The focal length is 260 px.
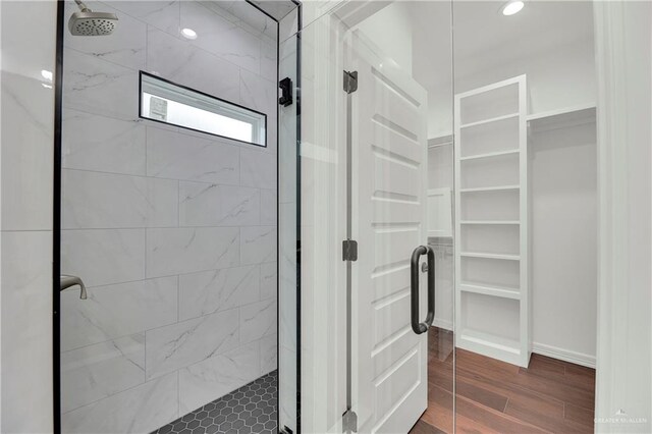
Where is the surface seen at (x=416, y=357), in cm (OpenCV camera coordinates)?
(48, 74, 138)

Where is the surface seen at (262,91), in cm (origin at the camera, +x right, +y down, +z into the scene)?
(-51, -100, 208)

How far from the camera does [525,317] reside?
2.02m

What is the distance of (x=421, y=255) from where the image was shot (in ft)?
4.06

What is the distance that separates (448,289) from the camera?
1.34m

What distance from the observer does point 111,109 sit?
4.53 ft

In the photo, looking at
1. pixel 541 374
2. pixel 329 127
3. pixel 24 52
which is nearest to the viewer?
pixel 24 52

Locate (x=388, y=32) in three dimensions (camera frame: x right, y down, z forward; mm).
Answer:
(316, -932, 1312)

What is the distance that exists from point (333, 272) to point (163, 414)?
1403mm

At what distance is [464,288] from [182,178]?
7.99 feet

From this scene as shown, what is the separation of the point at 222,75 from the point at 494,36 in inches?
80.4

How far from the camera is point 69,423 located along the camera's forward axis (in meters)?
1.22

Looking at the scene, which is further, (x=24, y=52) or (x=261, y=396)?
(x=261, y=396)

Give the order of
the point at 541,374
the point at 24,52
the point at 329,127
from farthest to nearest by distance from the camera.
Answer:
the point at 541,374, the point at 329,127, the point at 24,52

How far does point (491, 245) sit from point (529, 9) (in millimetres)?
1767

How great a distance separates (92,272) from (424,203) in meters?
1.70

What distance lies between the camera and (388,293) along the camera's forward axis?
1.30 metres

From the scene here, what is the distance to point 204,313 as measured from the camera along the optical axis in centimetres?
174

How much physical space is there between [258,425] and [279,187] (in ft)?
4.59

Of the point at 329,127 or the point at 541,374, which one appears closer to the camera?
the point at 329,127

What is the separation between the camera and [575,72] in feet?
6.34

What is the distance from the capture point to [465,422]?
1547 mm

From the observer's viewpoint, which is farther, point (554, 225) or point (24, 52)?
point (554, 225)
